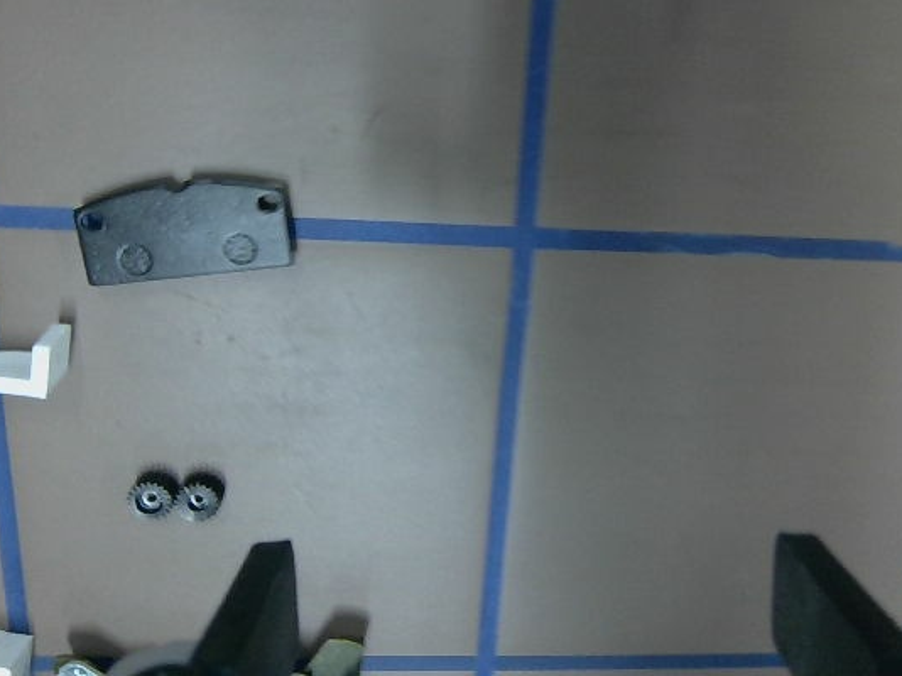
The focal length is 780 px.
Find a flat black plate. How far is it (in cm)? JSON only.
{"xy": [184, 230], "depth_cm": 37.7}
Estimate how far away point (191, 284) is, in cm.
39.3
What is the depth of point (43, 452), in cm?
41.1
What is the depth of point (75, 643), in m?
0.441
